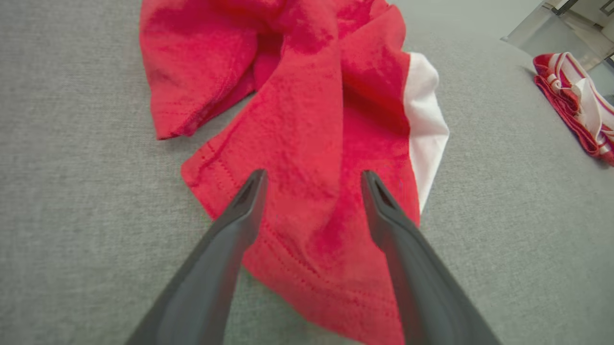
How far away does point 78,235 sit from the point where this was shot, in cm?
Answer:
About 9.7 cm.
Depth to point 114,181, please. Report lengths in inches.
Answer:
About 4.3 in.
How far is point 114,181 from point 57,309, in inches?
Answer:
About 2.2 in.
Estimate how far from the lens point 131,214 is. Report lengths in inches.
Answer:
About 4.2 in.
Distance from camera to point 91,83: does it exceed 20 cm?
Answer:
No.
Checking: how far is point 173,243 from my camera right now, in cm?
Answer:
About 10.6 cm.
